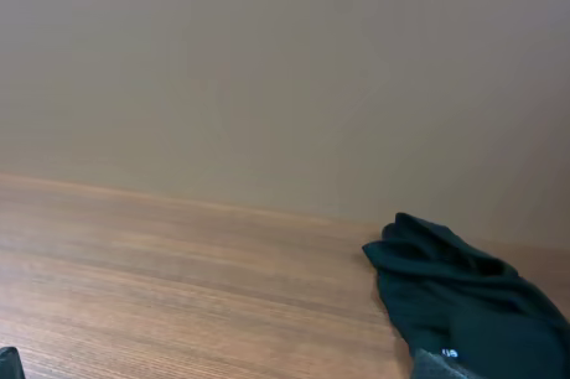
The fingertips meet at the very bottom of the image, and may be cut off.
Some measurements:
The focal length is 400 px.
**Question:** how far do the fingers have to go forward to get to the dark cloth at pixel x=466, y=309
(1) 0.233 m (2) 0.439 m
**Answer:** 1

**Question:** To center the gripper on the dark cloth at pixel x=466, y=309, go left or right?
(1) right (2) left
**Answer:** 1

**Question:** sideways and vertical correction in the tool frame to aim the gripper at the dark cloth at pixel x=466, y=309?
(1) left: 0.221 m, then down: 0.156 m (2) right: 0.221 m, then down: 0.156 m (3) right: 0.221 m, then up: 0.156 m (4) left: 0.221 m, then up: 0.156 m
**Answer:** 2

